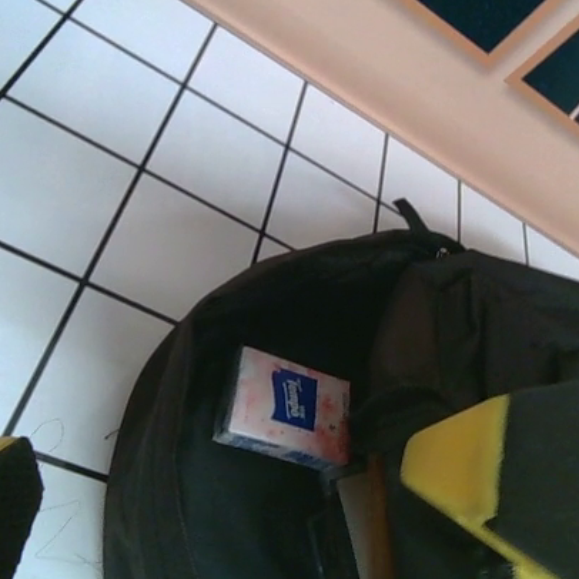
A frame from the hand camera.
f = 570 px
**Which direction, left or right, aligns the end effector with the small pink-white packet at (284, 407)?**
left

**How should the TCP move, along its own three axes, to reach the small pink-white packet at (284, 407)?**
1.3cm to the left / 14.4cm down / 18.0cm forward

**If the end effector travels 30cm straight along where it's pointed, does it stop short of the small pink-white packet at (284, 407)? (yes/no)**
no

